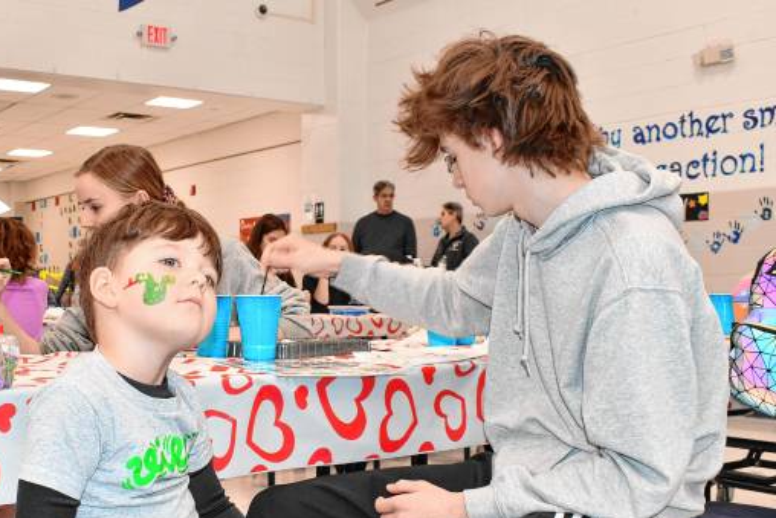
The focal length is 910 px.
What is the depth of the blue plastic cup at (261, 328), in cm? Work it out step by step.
Edge pixels: (258, 295), (258, 363)
Real span: about 13.2 cm
Span in pixels = 363 - 295 = 68 px
Distance = focal length * real span / span in pixels = 910 * 13.2 / 68 = 176.6 cm
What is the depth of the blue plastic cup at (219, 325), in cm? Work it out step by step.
Edge pixels: (220, 295), (212, 358)
Real span: about 13.1 cm
Span in pixels = sqrt((220 - 212)^2 + (358 - 295)^2) = 64 px
Distance = focal length * real span / span in pixels = 910 * 13.1 / 64 = 186.3 cm
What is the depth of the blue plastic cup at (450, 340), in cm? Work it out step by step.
Edge pixels: (426, 338), (474, 343)
Real span: about 11.3 cm
Span in pixels = sqrt((474 - 426)^2 + (343 - 338)^2) = 48 px
Distance = focal length * real span / span in pixels = 910 * 11.3 / 48 = 214.2 cm
